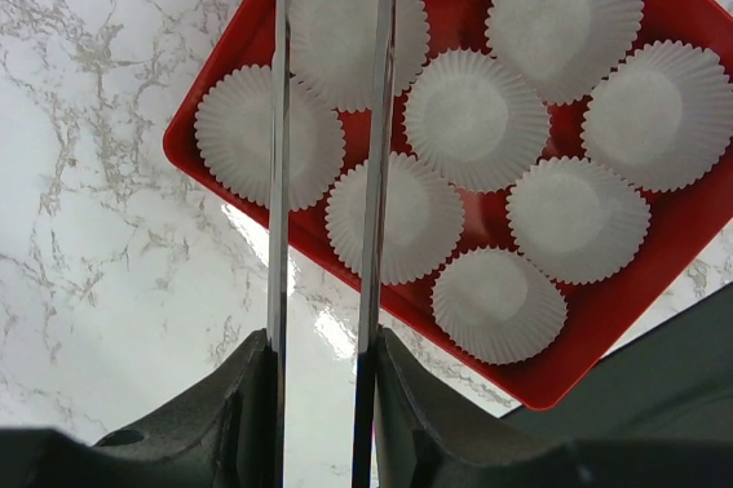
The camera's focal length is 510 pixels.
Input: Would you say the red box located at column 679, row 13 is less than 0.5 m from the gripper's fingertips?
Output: yes
